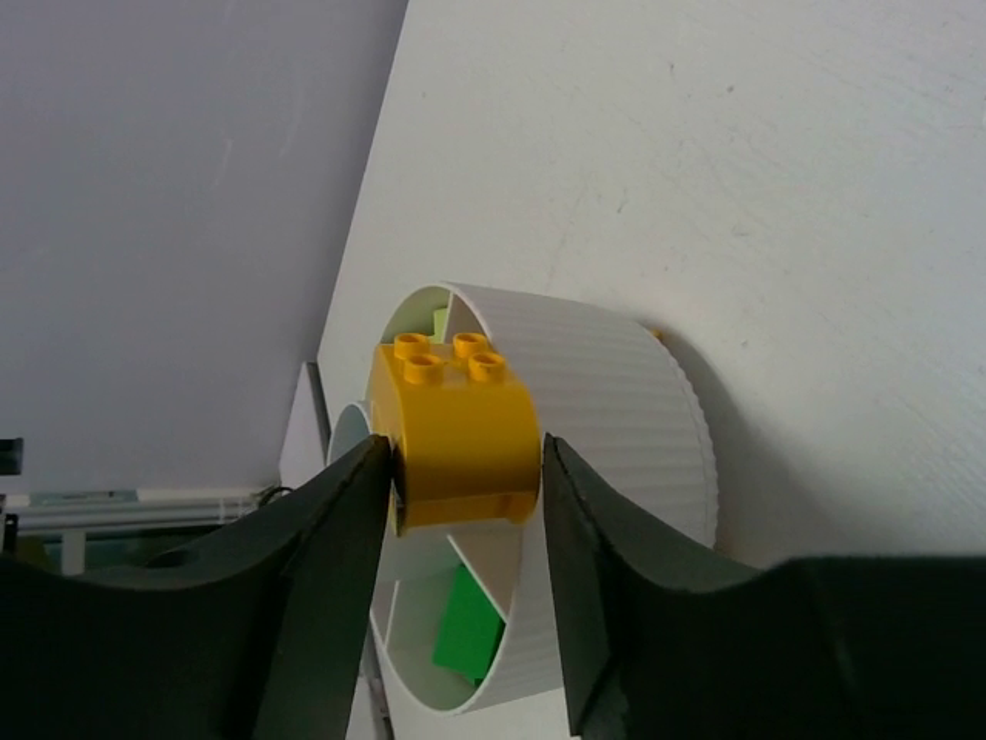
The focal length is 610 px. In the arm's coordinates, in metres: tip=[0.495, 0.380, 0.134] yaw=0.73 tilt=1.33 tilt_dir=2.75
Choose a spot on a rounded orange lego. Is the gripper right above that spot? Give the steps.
Rounded orange lego: at (455, 418)
Where the gripper would land: (757, 459)
Offset right in the picture ≈ 0.009 m (as if seen from straight overhead; perspective puts the point's pixel left of the landing spot)
Offset up in the picture ≈ 0.005 m
Picture right, in the arm's axes = (cos(yaw), sin(yaw)) = (cos(0.73), sin(0.73)) = (0.745, 0.667)
Picture up, in the arm's axes = (-sin(yaw), cos(yaw)) = (-0.667, 0.745)
Move = offset right · picture right + offset up · picture up = 0.009 · (0.745, 0.667) + 0.005 · (-0.667, 0.745) = (0.003, 0.010) m
New position = tip + move = (0.495, 0.380) + (0.003, 0.010) = (0.498, 0.390) m
Length of the move = √(0.003² + 0.010²) = 0.010 m
Lined up (within 0.02 m)? 0.010 < 0.02, so yes
